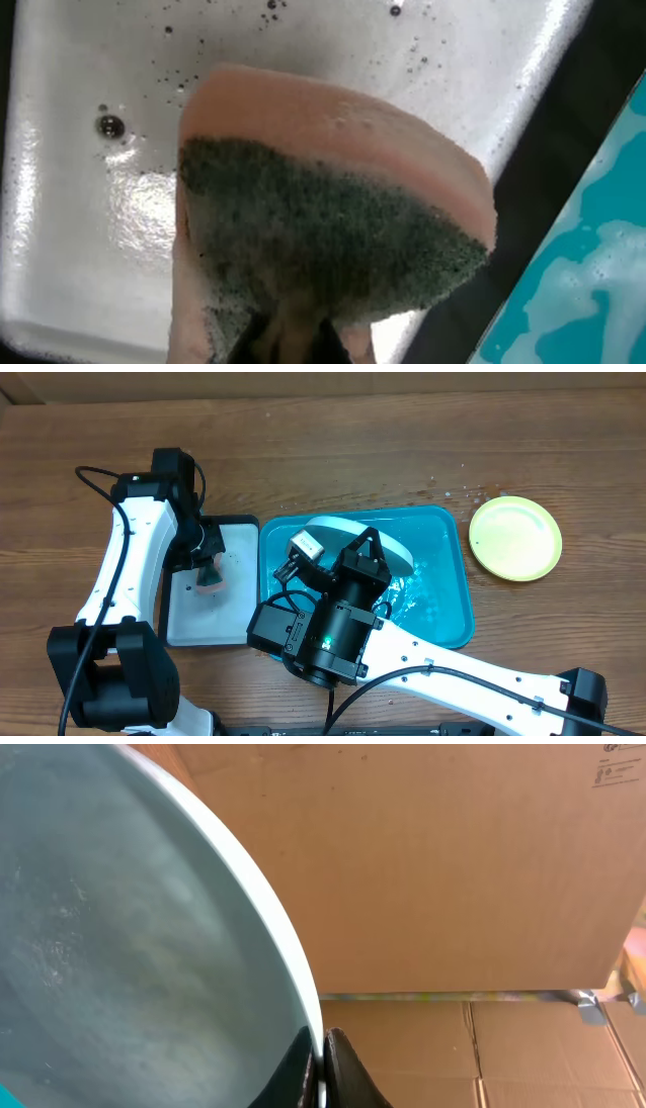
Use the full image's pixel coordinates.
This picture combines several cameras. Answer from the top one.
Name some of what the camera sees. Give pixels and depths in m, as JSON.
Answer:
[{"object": "sponge", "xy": [326, 224], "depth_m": 0.096}]

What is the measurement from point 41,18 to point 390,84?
12.0cm

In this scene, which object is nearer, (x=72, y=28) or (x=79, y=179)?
(x=72, y=28)

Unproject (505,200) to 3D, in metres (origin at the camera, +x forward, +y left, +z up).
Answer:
(0.197, -0.066, -0.007)

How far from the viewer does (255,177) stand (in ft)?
0.31

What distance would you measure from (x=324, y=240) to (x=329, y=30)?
0.320 feet

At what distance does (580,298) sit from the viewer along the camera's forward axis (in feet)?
0.77

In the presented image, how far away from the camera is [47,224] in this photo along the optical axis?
0.20 m

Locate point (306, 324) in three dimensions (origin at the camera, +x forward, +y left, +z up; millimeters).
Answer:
(88, 3, -24)

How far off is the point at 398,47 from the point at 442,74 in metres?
0.02

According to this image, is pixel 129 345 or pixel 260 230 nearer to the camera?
pixel 260 230

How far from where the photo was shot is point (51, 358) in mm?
229

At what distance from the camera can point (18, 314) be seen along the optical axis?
0.22 m

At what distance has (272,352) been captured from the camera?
0.08 m

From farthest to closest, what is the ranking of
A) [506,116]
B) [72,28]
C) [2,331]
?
[2,331] → [506,116] → [72,28]

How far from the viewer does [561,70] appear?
0.18 m

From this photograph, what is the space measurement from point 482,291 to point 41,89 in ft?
0.58

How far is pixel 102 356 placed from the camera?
233mm
